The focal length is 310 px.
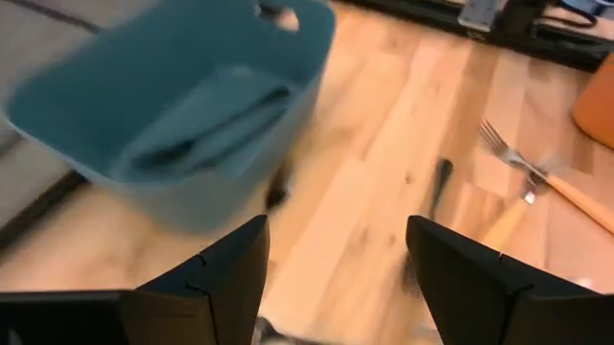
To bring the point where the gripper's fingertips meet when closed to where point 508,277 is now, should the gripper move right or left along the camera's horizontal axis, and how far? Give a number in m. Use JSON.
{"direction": "right", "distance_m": 0.031}

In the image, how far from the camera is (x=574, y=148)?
36.7cm

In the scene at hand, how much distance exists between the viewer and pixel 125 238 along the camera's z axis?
29.2 centimetres

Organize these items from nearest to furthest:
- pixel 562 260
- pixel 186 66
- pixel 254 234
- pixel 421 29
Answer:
1. pixel 254 234
2. pixel 562 260
3. pixel 186 66
4. pixel 421 29

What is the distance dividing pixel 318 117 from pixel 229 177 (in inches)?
7.08

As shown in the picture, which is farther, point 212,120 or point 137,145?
point 212,120

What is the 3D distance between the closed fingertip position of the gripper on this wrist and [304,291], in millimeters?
179

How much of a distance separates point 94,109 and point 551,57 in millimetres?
601

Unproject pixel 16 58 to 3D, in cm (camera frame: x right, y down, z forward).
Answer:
(-156.6, -62.3, 164.4)

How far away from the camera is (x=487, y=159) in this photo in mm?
355

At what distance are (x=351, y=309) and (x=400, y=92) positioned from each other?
28.7 centimetres

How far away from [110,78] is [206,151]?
0.374ft

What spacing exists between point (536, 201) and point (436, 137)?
12.3 centimetres

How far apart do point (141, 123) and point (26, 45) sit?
2058mm

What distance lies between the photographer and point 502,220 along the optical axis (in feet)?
1.01

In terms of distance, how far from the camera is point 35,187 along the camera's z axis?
308mm

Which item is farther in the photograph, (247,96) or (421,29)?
(421,29)

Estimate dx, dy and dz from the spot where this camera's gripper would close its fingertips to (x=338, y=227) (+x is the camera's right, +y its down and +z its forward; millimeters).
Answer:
(17, 32, 194)

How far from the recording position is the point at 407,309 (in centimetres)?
26.1

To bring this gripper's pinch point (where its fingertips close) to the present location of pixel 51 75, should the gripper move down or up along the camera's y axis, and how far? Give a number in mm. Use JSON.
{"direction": "up", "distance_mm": 101}

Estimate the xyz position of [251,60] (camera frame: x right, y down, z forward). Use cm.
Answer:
(-7.7, -15.1, 40.7)

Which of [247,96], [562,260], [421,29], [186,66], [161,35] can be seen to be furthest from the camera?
[421,29]

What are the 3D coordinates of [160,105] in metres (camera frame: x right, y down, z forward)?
(-0.173, -0.081, 0.357)

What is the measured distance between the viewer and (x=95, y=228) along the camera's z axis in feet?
0.97

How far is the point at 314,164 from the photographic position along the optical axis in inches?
13.61

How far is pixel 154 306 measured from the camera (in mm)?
42

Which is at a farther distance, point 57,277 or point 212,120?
point 212,120
